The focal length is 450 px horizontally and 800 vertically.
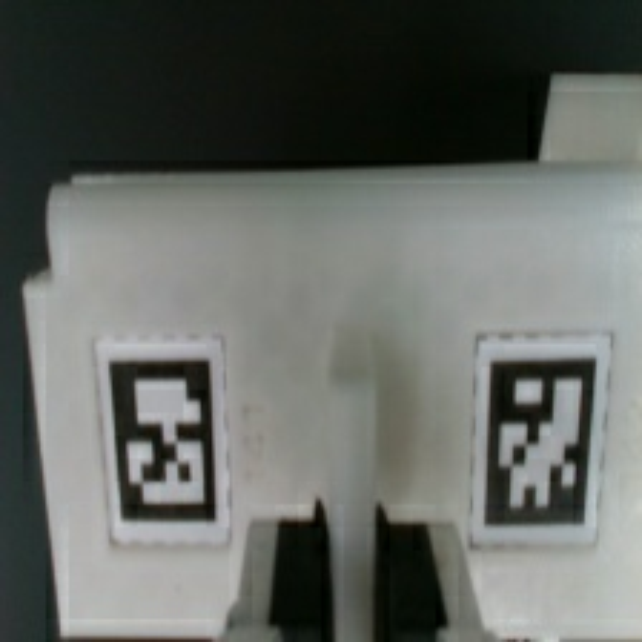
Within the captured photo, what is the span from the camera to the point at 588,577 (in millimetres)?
130

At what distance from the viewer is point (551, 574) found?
0.426ft

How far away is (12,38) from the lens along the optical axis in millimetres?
191

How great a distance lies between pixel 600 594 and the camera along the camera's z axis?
13.1 centimetres
